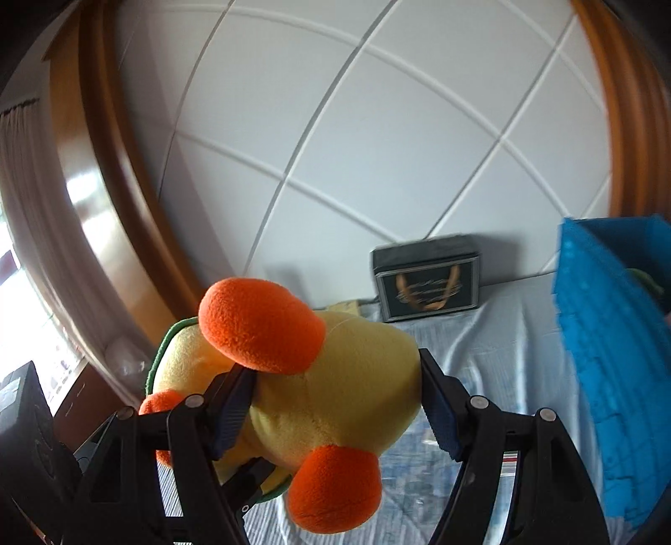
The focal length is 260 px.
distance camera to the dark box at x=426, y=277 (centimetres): 59
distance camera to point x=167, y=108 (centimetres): 52
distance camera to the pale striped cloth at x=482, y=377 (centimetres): 46
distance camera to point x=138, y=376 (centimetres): 102
